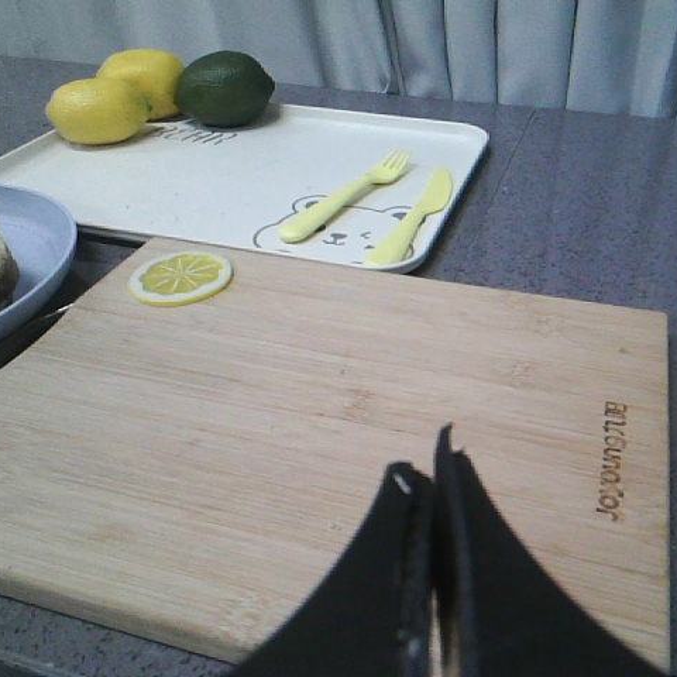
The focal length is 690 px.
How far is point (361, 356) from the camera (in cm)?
35.7
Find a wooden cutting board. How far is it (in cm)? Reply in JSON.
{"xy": [178, 464], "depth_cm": 29.9}
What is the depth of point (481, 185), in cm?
56.2
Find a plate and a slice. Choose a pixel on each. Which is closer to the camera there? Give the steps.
Plate: at (37, 229), depth ≈ 47.3 cm
Slice: at (182, 278), depth ≈ 41.2 cm
Comparison: 41.2 < 47.3
Closer to the camera: slice
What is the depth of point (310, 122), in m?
0.666
